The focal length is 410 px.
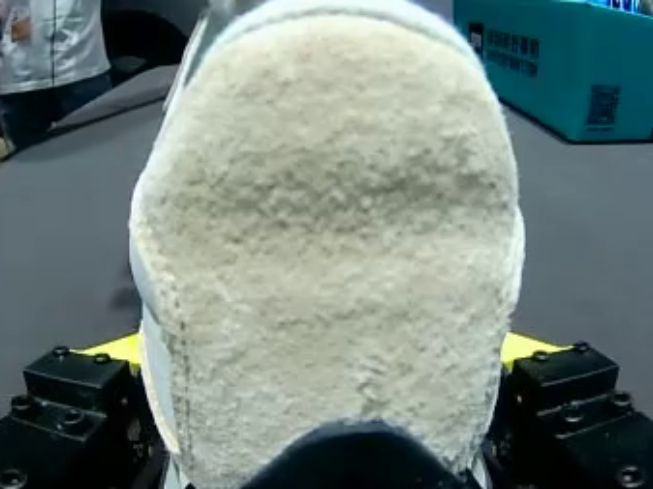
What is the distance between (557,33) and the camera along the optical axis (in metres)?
0.327

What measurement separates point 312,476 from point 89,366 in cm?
5.1

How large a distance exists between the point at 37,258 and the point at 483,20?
1.911 ft

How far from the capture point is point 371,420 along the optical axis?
0.060m

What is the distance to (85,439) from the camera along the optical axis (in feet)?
0.188

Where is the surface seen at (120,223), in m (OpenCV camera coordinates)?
(-0.133, -0.010, 0.242)

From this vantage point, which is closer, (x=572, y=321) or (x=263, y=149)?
(x=263, y=149)

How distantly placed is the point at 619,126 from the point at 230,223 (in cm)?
43.8

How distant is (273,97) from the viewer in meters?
0.053

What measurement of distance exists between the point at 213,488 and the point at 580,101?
41.2 cm

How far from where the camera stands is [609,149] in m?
0.332

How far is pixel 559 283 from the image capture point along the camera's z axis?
181mm

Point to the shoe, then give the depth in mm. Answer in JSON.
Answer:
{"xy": [323, 223], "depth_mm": 58}

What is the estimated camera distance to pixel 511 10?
406 mm

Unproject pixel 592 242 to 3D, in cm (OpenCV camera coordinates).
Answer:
(15.8, 0.4, 20.7)

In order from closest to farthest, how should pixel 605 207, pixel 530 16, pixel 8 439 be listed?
pixel 8 439 < pixel 605 207 < pixel 530 16

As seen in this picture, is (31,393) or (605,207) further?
(605,207)

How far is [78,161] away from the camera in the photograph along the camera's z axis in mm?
340
